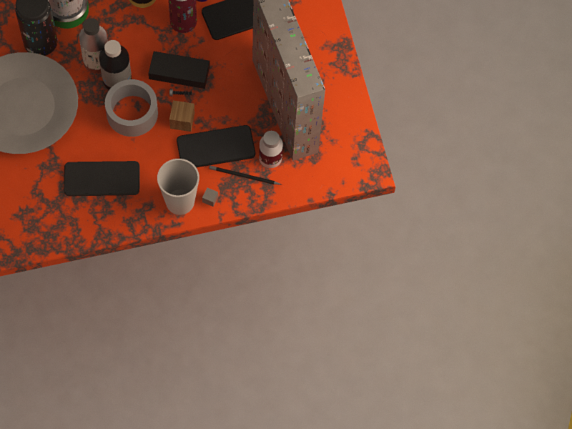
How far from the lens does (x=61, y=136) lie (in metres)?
3.111

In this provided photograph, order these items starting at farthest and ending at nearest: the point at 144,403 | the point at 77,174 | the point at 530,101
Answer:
the point at 530,101, the point at 144,403, the point at 77,174

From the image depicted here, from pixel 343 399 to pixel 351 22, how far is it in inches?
38.62

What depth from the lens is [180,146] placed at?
10.246ft

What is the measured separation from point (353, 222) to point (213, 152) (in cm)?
85.5

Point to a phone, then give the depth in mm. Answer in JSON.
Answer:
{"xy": [228, 18], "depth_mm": 3233}

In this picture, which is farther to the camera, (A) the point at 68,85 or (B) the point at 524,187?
(B) the point at 524,187

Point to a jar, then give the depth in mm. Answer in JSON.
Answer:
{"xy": [36, 26], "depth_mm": 3080}

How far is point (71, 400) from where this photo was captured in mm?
3722

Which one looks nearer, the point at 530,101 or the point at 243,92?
the point at 243,92

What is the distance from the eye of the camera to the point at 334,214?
3.916 meters

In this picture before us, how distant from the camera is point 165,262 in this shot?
151.79 inches

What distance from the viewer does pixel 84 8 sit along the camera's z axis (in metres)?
3.202

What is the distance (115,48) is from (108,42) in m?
0.018

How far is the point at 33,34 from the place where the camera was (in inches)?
122.40

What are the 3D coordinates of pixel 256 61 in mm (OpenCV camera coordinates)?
(-57, -296, 3170)

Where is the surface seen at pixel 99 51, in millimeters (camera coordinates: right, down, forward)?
(-354, -309, 3112)

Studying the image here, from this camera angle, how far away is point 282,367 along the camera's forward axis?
3.765 meters

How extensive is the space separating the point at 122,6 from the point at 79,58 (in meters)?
0.143
